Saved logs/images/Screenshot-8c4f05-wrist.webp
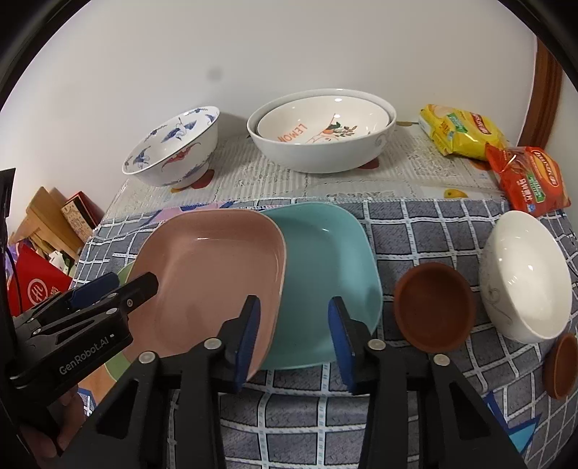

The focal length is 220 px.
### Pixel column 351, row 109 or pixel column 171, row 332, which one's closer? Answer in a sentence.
Pixel column 171, row 332 is in front.

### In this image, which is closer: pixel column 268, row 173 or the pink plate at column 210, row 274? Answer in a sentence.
That's the pink plate at column 210, row 274.

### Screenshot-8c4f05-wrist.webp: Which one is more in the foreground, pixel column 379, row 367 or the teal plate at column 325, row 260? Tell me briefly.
pixel column 379, row 367

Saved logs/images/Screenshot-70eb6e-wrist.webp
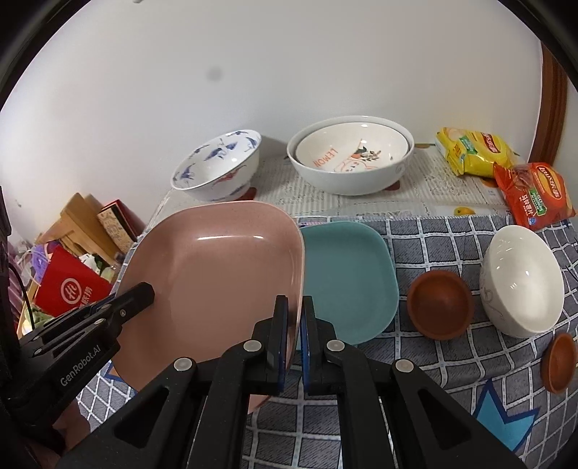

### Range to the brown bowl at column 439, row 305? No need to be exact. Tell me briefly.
18 cm.

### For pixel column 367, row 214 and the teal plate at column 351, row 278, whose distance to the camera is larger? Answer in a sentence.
Pixel column 367, row 214 sits farther back.

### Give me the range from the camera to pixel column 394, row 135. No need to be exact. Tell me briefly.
Close to 30 cm.

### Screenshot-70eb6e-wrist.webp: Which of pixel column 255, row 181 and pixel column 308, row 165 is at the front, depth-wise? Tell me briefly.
Pixel column 308, row 165.

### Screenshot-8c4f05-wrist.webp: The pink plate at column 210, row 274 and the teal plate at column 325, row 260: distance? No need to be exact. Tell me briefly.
Approximately 10 cm.

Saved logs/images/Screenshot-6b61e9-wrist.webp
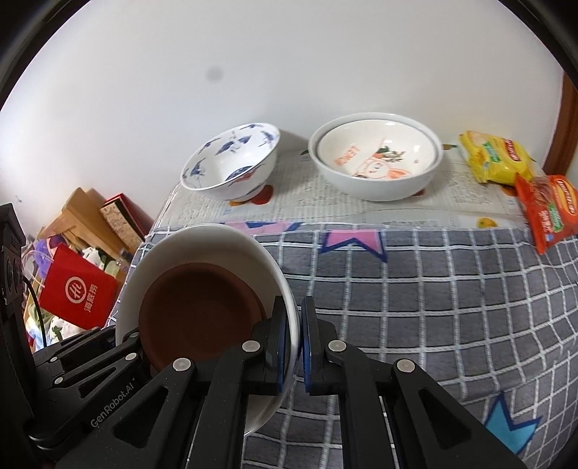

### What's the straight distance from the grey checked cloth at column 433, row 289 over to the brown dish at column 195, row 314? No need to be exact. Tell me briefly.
Around 23 cm.

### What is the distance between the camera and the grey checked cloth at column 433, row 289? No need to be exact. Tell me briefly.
21 cm, roughly.

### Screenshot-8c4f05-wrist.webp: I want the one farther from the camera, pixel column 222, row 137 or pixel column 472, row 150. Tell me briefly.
Farther: pixel column 222, row 137

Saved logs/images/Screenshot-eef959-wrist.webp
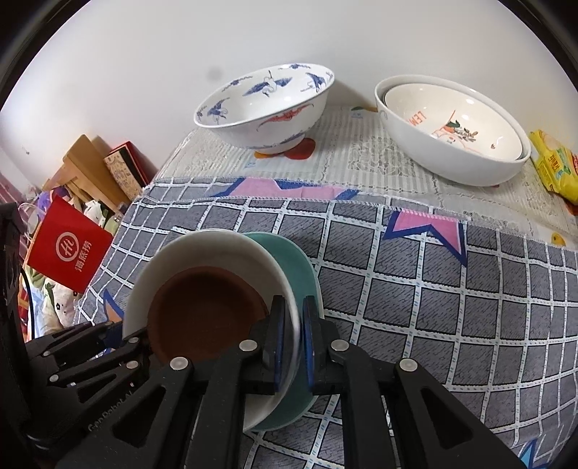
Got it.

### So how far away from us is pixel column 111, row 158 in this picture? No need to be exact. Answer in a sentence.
I'd estimate 47 cm.

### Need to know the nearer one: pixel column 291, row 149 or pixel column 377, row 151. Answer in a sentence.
Pixel column 377, row 151 sits closer.

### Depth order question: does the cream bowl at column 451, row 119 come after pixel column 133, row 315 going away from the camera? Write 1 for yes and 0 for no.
1

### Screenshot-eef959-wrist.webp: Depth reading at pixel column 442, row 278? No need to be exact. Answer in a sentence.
It's about 15 cm away.

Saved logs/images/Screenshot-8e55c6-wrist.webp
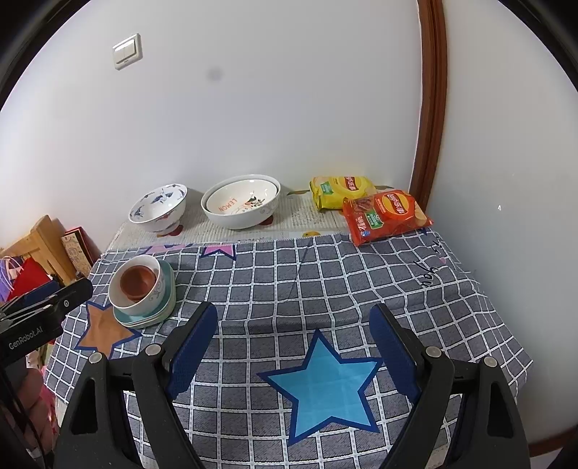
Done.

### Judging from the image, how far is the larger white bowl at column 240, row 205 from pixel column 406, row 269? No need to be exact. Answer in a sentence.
That's roughly 42 cm.

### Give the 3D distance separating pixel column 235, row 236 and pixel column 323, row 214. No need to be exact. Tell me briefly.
Straight line: 22 cm.

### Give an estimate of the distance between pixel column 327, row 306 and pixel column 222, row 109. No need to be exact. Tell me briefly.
Looks like 51 cm.

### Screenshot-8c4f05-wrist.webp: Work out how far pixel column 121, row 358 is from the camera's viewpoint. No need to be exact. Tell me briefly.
Somewhere near 15 cm.

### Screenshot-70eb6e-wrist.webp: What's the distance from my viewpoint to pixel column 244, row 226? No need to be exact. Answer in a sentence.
That's 16 cm.

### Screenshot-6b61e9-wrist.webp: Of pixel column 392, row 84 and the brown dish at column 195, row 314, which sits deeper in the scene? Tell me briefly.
Looks like pixel column 392, row 84.

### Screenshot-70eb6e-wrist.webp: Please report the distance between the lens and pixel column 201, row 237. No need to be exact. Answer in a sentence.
It's 18 cm away.

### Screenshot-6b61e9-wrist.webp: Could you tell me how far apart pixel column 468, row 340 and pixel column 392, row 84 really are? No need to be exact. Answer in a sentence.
It's about 39 cm.

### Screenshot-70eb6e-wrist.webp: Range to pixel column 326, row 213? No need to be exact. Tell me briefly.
Depth: 30 cm.

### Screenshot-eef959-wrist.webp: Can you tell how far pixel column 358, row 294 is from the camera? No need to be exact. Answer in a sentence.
I'd estimate 16 cm.

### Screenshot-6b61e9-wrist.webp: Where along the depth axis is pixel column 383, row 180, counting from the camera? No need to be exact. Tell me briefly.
22 cm from the camera.

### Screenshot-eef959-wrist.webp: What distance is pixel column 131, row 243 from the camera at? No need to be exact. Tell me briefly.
25 cm from the camera.

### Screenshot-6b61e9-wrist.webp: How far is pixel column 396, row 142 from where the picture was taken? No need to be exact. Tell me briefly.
32 cm from the camera.

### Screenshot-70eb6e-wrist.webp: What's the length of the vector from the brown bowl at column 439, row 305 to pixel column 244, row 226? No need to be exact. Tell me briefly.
Around 20 cm, point to point.

